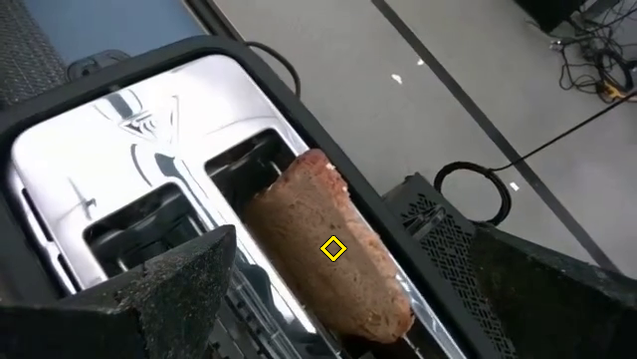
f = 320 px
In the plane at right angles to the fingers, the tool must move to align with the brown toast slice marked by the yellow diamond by 0.5 centimeters to the left and 1.1 centimeters down.
